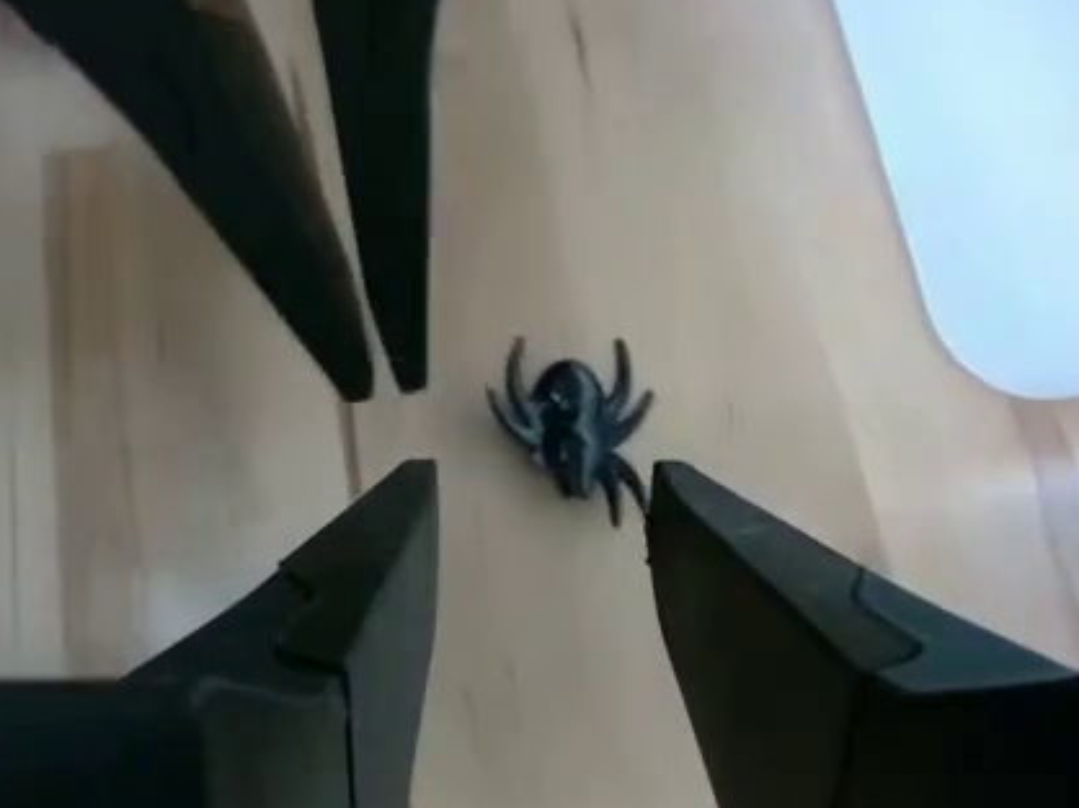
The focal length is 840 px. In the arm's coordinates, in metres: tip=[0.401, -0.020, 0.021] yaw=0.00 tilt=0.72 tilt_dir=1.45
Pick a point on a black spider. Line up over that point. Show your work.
Black spider: pixel (571, 422)
Where the gripper would land: (527, 541)
Error right in the image ~ 0.006 m
Error up in the image ~ 0.019 m
Image right, in the arm's axes = (cos(yaw), sin(yaw)) = (cos(0.00), sin(0.00)) = (1.000, 0.000)
Image up, in the arm's axes = (-sin(yaw), cos(yaw)) = (0.000, 1.000)
Move = error right * image right + error up * image up = 0.006 * (1.000, 0.000) + 0.019 * (0.000, 1.000) = (0.006, 0.019) m
Target = tip + move = (0.401, -0.020) + (0.006, 0.019) = (0.407, -0.001) m
Length of the move = sqrt(0.006**2 + 0.019**2) = 0.01992 m
Lined up before the move (within 0.02 m)? 0.01992 < 0.02, so yes
